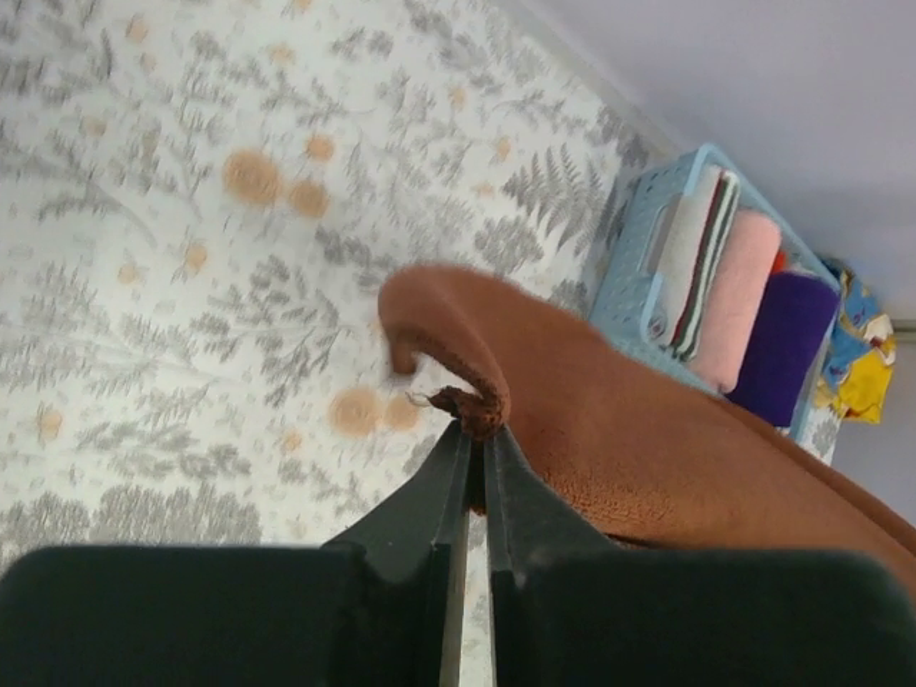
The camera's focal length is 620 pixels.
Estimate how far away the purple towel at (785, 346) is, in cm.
62.0
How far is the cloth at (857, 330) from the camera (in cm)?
90.8
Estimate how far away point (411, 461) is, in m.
0.502
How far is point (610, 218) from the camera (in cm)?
62.3
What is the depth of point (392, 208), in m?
0.484
